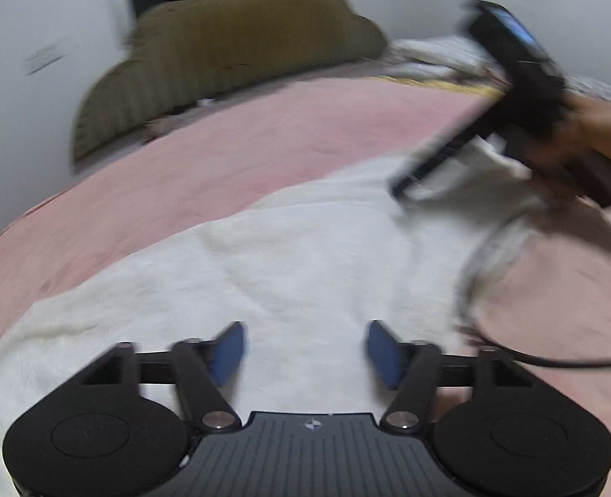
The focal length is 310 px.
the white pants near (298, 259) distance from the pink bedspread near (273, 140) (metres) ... 0.302
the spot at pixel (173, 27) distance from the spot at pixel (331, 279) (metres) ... 1.551
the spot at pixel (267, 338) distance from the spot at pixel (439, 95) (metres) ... 0.627
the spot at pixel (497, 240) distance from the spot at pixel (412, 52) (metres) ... 1.033
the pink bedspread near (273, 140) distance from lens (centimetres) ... 44.3
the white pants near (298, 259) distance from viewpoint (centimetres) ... 19.3
